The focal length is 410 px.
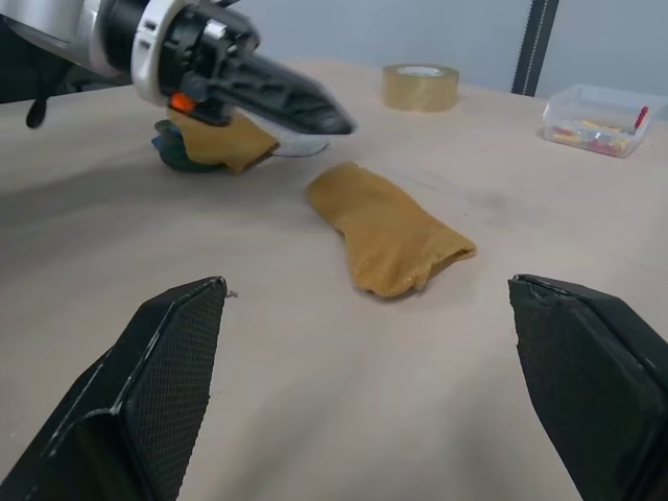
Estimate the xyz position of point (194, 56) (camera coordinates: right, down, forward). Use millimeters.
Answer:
(-72, -104, 220)

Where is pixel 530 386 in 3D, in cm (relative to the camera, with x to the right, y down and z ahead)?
(4.3, 3.0, 8.7)

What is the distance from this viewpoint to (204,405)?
83mm

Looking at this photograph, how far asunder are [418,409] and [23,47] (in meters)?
0.30

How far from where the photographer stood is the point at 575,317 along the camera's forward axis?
0.07 m

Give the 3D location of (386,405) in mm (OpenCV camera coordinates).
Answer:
(24, 63, 164)

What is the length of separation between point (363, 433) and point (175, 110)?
20.3 centimetres

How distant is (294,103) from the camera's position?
22.9cm

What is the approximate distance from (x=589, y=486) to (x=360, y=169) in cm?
28.1

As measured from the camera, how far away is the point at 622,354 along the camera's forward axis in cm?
6.3

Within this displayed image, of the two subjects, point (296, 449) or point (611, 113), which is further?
point (611, 113)

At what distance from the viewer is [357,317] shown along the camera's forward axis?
211 millimetres

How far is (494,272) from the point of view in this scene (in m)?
0.24

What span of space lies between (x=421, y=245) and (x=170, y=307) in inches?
7.68

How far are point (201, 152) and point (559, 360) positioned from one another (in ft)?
1.12

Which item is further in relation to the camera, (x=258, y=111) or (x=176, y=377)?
(x=258, y=111)

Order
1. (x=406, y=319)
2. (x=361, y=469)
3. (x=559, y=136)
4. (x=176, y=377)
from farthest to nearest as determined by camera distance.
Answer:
(x=559, y=136), (x=406, y=319), (x=361, y=469), (x=176, y=377)

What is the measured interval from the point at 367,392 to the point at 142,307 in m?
0.12

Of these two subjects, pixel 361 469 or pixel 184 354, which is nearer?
pixel 184 354

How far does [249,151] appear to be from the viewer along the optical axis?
1.240 feet

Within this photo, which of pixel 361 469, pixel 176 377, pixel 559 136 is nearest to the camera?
pixel 176 377

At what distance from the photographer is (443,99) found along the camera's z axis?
1.811 ft

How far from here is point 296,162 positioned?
0.39 metres
